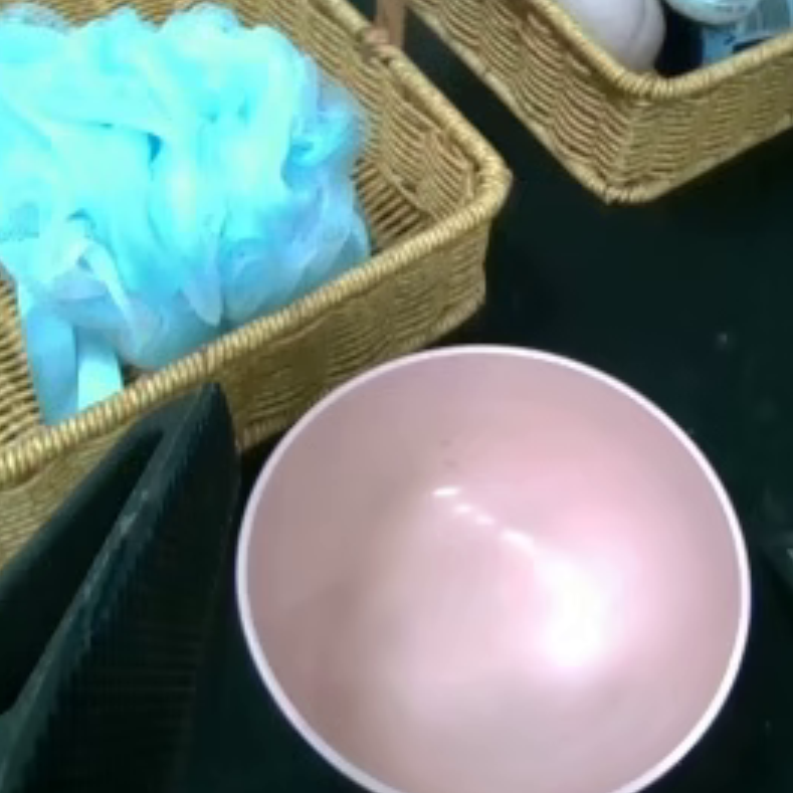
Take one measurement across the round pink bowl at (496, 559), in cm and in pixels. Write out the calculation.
Real size: about 14.8 cm
Edge pixels: (239, 586), (746, 586)
Size in the image = 746 - 239 = 507 px
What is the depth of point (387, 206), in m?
0.42
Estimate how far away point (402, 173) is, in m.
0.41
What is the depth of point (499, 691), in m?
0.32
